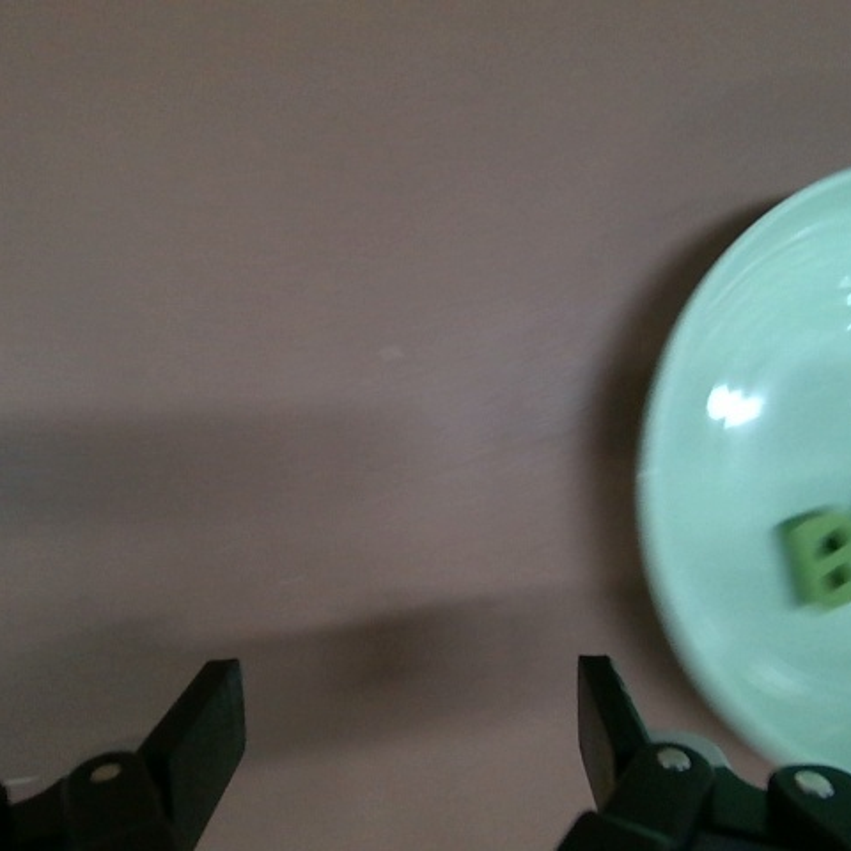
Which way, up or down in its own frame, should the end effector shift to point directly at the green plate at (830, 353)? Up.
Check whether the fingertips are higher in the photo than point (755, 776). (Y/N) Y.
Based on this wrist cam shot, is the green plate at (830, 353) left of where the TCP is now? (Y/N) N.
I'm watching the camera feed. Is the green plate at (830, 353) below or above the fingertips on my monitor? Above.
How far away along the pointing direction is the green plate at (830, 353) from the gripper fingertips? Approximately 73mm.
